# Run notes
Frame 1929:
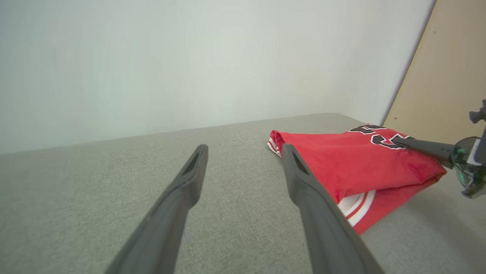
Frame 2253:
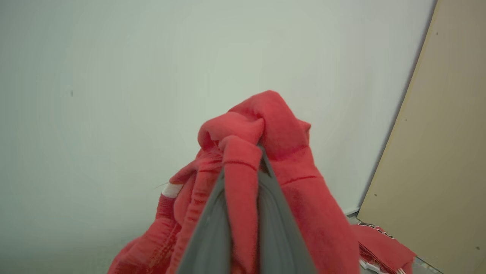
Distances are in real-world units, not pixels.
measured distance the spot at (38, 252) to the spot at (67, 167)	7.6 inches.
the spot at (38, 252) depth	13.9 inches.
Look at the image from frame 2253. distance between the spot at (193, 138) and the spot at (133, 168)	5.6 inches.
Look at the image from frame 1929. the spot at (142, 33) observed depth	16.0 inches.
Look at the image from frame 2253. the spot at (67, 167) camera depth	13.5 inches.
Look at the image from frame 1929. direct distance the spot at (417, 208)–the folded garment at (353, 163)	4.0 inches.
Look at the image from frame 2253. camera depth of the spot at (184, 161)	18.4 inches.
